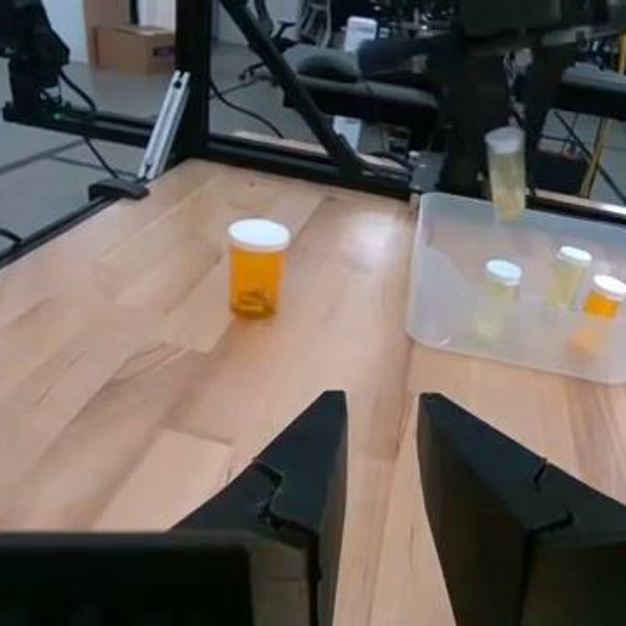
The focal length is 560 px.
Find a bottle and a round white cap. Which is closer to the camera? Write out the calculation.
Bottle: pixel (572, 259), depth ≈ 46.3 cm
Round white cap: pixel (259, 235), depth ≈ 41.4 cm
Depths: 41.4 < 46.3
Answer: round white cap
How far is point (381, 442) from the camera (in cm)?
34.0
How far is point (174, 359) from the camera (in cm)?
37.9
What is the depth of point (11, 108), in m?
0.79
